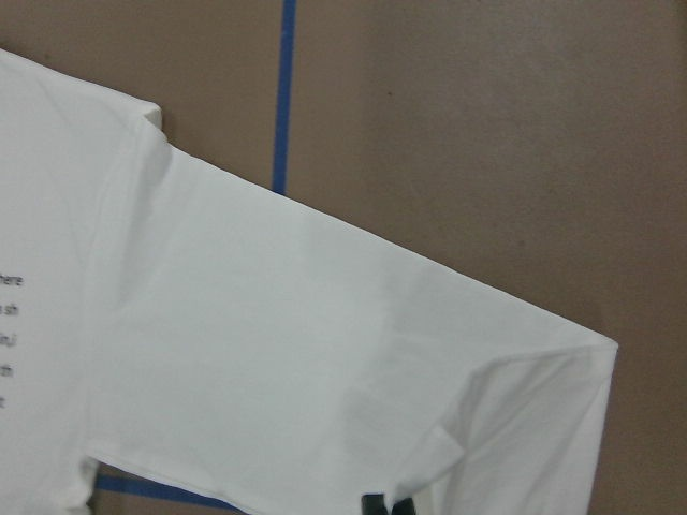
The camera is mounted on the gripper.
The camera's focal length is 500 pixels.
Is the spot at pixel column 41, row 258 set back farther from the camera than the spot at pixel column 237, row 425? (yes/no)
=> yes
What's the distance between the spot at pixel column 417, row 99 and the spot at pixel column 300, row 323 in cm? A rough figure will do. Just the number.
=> 16
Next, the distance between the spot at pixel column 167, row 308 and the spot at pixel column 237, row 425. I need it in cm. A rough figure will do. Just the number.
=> 9
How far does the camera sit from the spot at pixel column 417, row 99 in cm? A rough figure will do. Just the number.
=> 32
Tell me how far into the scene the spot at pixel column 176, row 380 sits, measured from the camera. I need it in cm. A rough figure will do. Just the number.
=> 34
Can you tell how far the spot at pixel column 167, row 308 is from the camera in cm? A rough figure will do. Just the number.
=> 35
